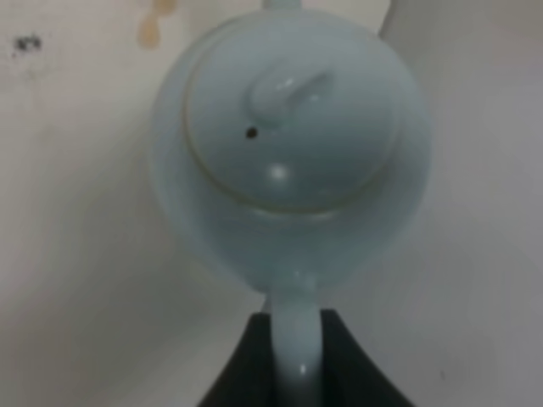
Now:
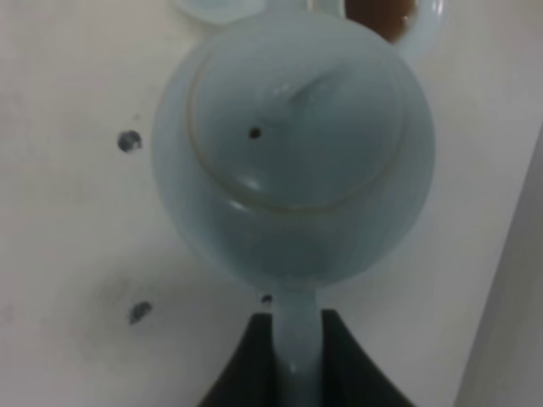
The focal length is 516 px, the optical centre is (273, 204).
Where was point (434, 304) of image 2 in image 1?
[196, 306]
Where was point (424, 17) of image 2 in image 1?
out of view
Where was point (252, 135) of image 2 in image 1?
moved
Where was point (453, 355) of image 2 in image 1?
[211, 371]
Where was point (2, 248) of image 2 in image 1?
out of view
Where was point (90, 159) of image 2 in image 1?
out of view
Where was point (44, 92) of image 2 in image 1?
out of view
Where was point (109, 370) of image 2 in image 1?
out of view
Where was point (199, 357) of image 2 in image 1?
out of view
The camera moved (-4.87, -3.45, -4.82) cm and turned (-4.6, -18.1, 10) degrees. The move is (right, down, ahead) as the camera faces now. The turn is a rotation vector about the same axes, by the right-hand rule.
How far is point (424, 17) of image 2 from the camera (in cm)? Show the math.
Match in image 1: out of view, so can't triangulate
Depth: about 27.0 cm
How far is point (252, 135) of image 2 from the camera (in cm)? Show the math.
Match in image 1: it moved, so can't triangulate
Depth: about 20.5 cm
